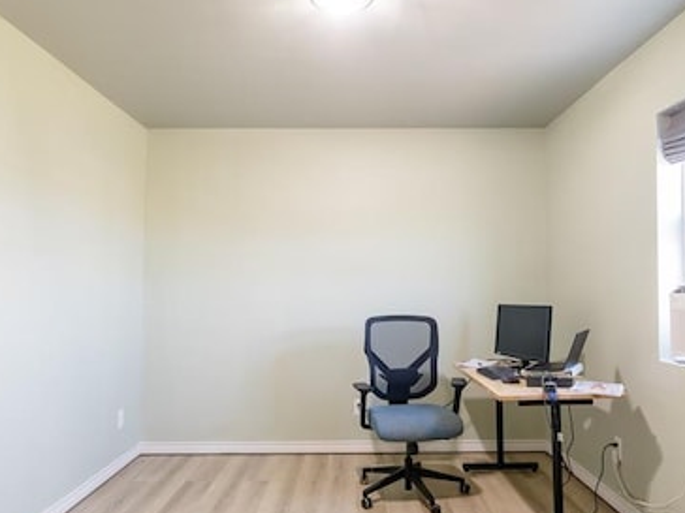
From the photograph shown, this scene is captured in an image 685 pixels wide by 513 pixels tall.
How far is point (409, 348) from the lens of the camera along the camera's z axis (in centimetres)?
317

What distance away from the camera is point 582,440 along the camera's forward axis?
3.00m

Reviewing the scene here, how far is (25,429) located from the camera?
2.72 meters

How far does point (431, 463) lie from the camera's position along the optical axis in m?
3.51

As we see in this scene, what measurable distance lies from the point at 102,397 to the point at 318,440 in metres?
1.47

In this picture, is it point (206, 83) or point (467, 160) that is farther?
point (467, 160)

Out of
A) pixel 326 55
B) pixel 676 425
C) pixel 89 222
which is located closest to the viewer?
pixel 676 425

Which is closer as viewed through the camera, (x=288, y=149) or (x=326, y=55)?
(x=326, y=55)

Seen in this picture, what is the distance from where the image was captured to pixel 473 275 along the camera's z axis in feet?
12.5

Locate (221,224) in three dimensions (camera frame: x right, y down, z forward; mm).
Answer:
(-874, -216, 4097)

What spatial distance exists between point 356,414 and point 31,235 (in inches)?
90.0

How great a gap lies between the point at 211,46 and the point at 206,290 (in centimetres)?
183

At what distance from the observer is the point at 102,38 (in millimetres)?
2868

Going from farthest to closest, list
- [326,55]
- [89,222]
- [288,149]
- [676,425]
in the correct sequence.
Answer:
[288,149] → [89,222] → [326,55] → [676,425]

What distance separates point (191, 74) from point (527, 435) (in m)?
3.33

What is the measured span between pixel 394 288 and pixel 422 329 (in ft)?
2.40

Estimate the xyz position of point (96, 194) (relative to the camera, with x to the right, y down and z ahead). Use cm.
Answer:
(-149, -36, 355)

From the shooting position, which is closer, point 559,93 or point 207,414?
point 559,93

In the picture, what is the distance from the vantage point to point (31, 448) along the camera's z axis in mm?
2752

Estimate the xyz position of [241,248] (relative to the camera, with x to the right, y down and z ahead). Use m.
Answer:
(-0.72, -0.03, 4.06)

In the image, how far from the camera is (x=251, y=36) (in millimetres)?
2705

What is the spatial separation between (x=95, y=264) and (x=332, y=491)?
2057 millimetres

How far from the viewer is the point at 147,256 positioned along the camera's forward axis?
4.15 m
